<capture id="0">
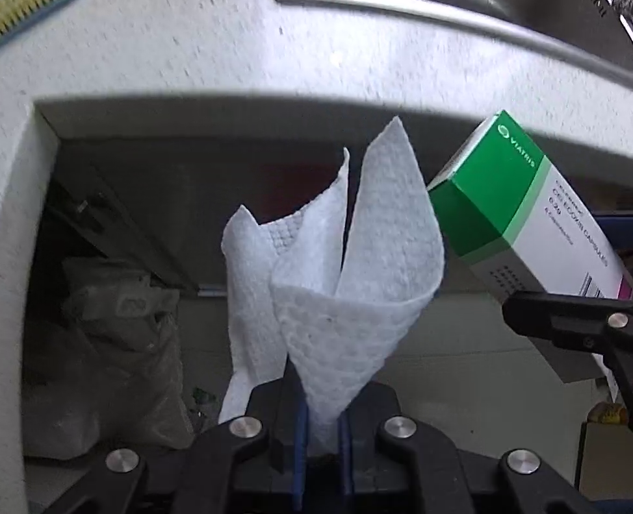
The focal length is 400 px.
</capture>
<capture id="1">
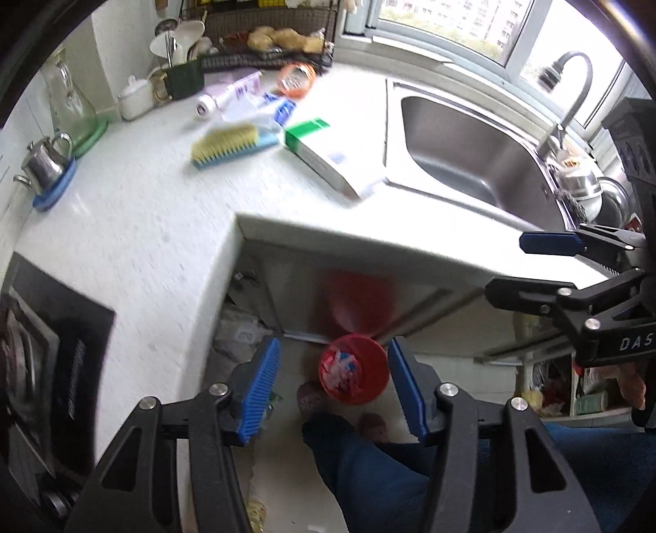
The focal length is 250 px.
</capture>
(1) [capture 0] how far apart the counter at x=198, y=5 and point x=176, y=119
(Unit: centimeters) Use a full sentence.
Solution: Measured in 3D, the distance from the counter at x=198, y=5 to point x=176, y=119 is 8.6 centimetres.
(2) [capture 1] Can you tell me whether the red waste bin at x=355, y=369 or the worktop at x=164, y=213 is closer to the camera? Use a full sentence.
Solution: Between the red waste bin at x=355, y=369 and the worktop at x=164, y=213, the one closer to the camera is the worktop.
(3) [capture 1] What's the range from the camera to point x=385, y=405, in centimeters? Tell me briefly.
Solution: The z-distance from the camera to point x=385, y=405 is 83.4 centimetres.
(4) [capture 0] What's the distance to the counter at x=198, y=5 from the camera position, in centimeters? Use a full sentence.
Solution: Judging by eye, the counter at x=198, y=5 is 22.2 centimetres from the camera.
